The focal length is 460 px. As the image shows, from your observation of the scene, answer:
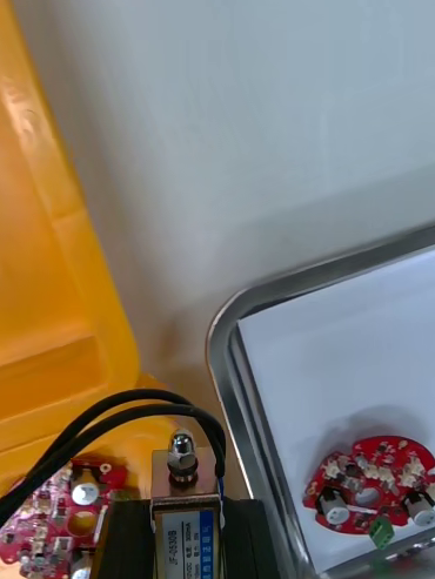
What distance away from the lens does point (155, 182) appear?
0.258 meters

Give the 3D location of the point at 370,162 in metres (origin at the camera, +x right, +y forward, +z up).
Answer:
(0.090, 0.278, 0.075)

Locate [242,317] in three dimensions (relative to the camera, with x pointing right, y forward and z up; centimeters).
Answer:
(1.5, 28.2, -1.7)

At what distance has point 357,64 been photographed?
26.4cm

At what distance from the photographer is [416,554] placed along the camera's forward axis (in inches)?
13.26

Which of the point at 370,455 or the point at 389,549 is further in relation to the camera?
the point at 389,549

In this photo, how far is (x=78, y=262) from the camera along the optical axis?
19.6 cm

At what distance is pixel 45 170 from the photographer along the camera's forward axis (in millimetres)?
185

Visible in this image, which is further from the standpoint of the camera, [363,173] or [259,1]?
[363,173]

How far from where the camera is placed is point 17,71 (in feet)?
0.576

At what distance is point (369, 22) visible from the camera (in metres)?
0.260

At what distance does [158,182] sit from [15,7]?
0.111 meters

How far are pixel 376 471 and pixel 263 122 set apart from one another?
0.765ft

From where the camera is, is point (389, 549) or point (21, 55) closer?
point (21, 55)

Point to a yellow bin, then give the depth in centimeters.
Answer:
(15, 284), 25.4 centimeters

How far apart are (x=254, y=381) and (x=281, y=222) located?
100mm

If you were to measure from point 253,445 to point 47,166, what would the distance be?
193 millimetres

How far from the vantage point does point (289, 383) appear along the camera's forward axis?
0.299 m
